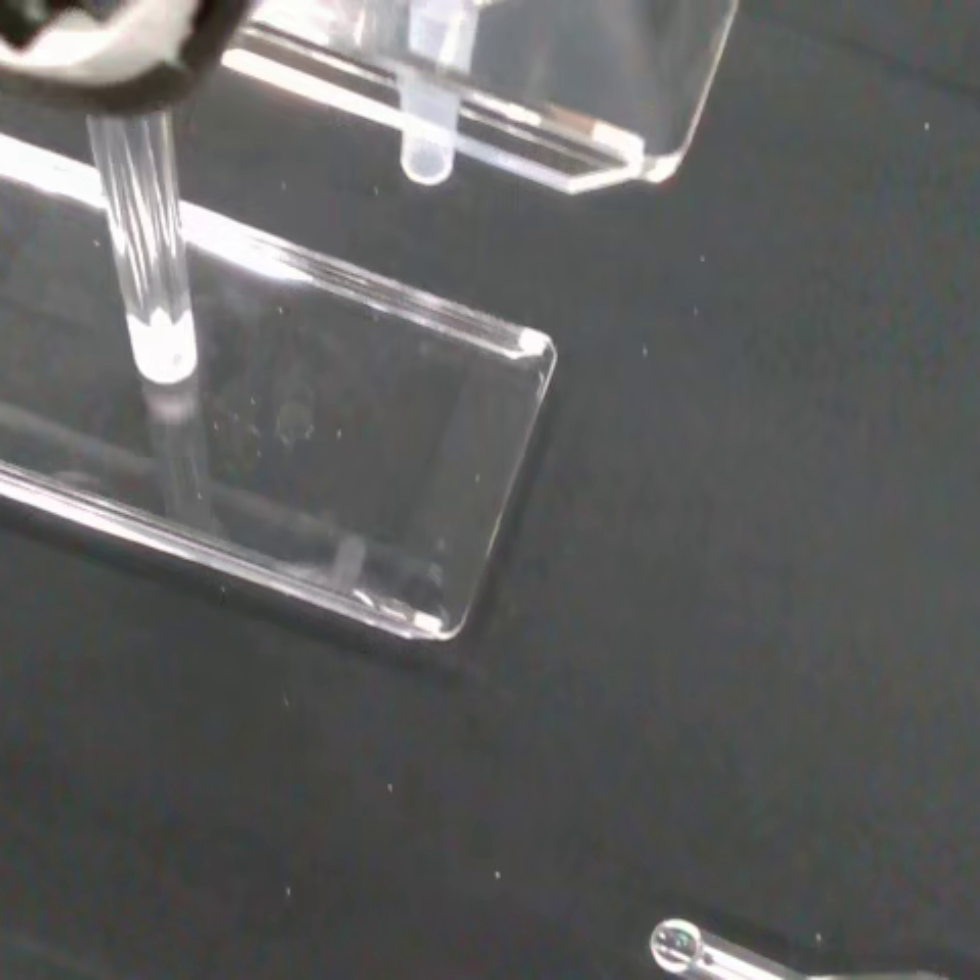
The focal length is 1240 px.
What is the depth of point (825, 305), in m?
0.39
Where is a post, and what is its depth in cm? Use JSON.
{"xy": [143, 237], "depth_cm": 27.8}
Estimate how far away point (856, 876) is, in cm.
31.5
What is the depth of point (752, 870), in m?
0.31
